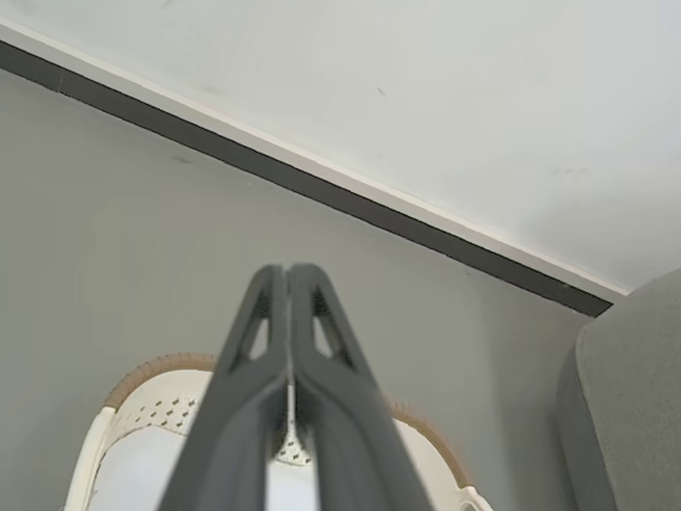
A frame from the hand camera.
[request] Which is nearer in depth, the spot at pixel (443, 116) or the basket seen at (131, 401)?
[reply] the basket seen at (131, 401)
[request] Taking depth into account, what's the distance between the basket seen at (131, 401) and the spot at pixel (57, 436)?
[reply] approx. 15.1cm
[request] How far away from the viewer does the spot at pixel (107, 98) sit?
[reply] approx. 75.2cm
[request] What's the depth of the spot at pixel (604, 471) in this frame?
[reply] approx. 63.8cm
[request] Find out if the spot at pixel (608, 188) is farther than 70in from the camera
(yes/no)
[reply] no
